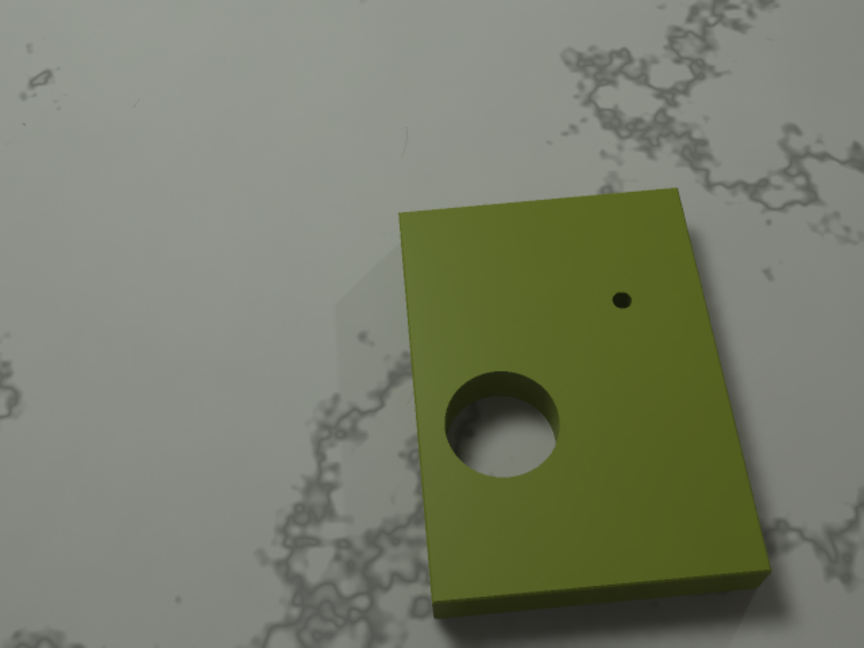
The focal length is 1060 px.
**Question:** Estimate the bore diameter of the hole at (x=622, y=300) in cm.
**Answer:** 0.5 cm

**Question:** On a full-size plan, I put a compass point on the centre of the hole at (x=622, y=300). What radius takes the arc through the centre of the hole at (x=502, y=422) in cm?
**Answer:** 4.8 cm

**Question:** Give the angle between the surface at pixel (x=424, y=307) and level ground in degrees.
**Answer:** 0 degrees

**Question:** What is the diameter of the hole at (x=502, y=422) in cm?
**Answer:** 2.9 cm

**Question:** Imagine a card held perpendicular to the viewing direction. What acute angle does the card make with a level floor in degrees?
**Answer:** 29 degrees

